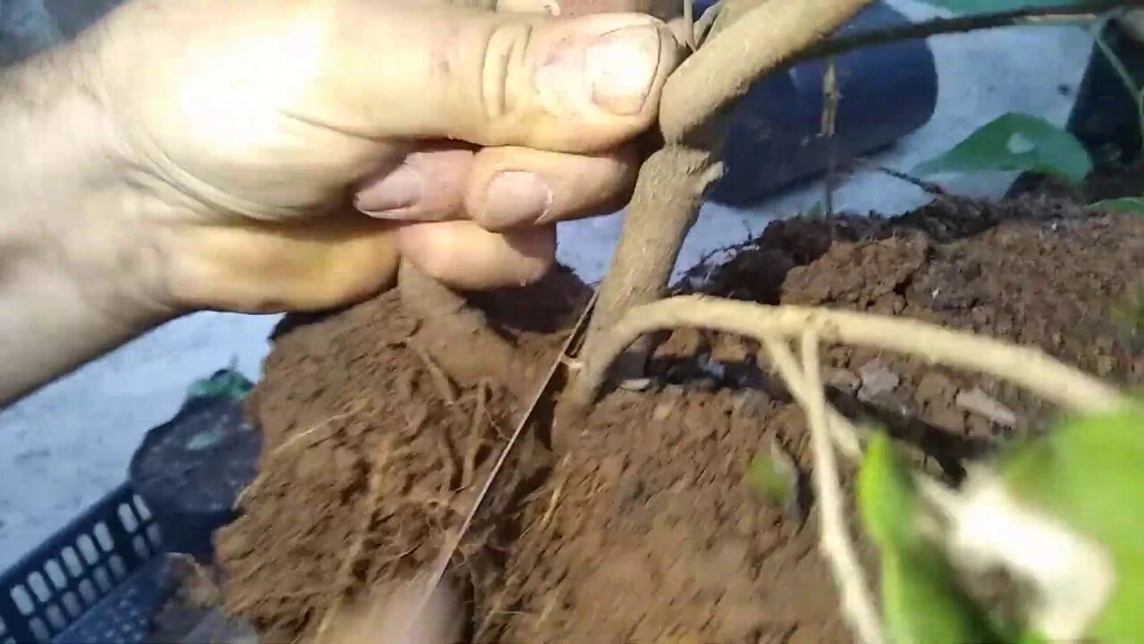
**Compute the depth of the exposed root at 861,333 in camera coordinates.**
10.5 in

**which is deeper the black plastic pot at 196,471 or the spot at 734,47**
the black plastic pot at 196,471

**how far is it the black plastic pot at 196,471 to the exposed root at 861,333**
11.6 in

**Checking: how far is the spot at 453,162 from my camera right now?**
14.6 in

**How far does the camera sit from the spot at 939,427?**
12.9 in

